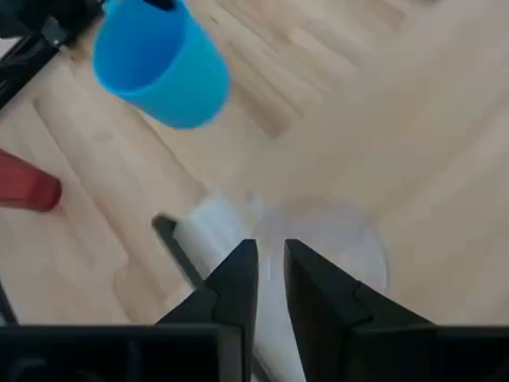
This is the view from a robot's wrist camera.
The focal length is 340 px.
With depth held fixed, what translation aligns the gripper with the blue mug at (x=150, y=35)? Roughly is fine. Use a full sentence.
=> Getting the TCP in line with the blue mug at (x=150, y=35) takes 0.09 metres to the left and 0.08 metres up.
If we only count the gripper's forward direction, how far is the blue mug at (x=150, y=35) from the fingertips? Roughly is fine. Use a full sentence.
=> Measured along the approach axis, the fingertips are short of the blue mug at (x=150, y=35) by 0.21 metres.
